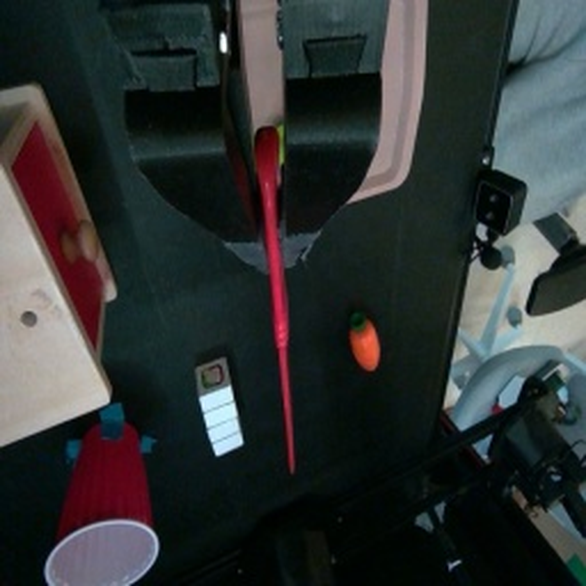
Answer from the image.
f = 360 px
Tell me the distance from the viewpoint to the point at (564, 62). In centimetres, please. about 56.3cm
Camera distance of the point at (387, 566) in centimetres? about 77.9cm
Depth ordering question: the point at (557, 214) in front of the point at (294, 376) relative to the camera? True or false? false
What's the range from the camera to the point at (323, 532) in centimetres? about 67.4cm
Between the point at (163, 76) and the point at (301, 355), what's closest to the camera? the point at (163, 76)
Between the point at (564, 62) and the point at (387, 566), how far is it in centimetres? about 78.3cm
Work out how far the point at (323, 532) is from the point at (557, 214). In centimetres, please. about 77.9cm
